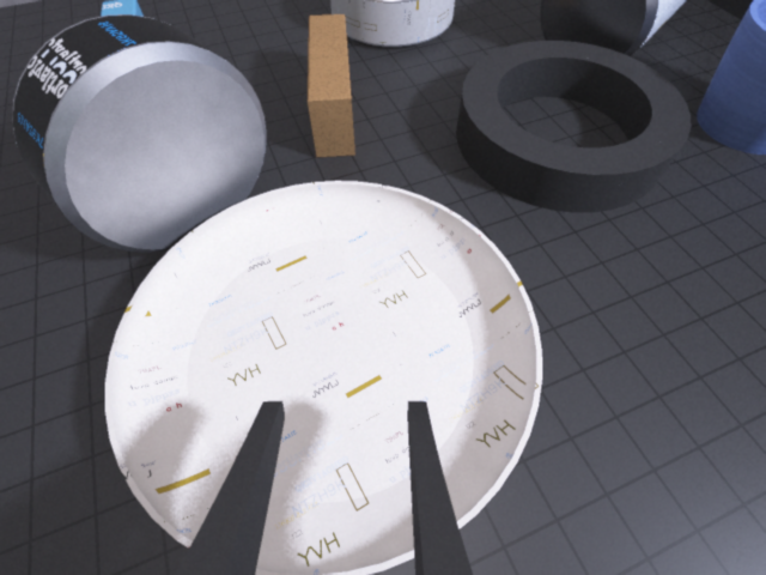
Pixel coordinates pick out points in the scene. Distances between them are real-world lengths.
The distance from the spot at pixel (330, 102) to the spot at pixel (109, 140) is 9.9 cm.
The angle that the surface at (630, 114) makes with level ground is 90 deg.
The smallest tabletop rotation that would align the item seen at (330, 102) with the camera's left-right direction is 85 deg.
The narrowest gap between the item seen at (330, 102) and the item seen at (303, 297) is 3.8 cm.
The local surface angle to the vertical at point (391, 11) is 0 deg.
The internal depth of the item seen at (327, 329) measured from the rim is 1.5 cm.
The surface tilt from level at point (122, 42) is 6 deg.
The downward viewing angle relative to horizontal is 57 deg.
